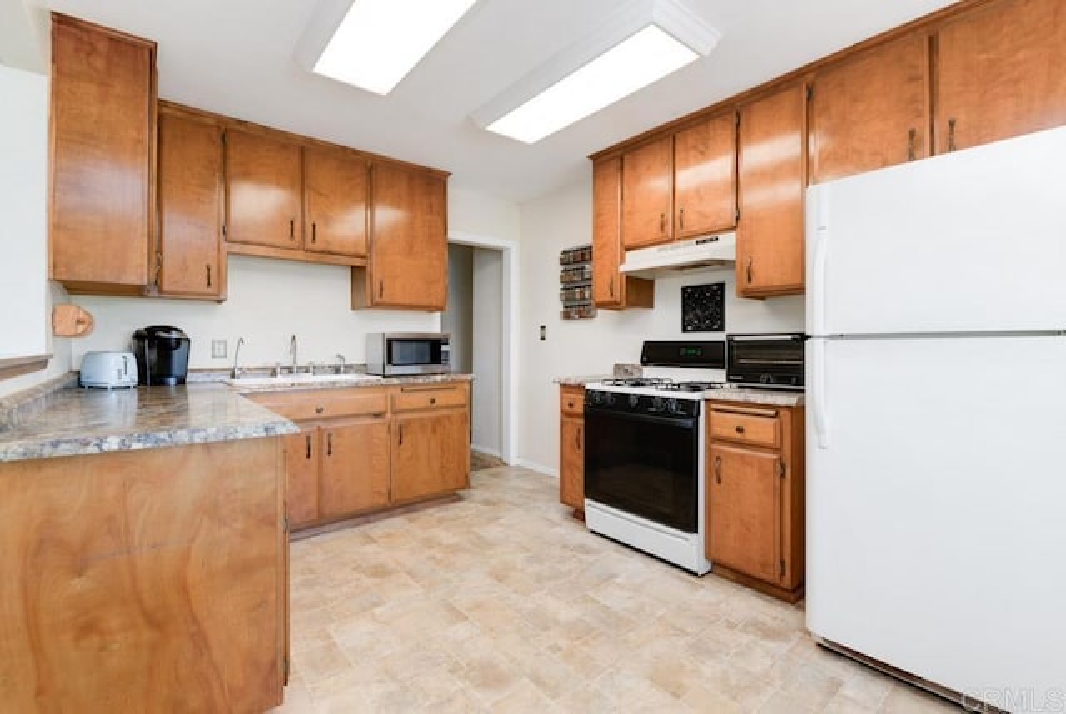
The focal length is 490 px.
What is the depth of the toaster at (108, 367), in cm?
236.3
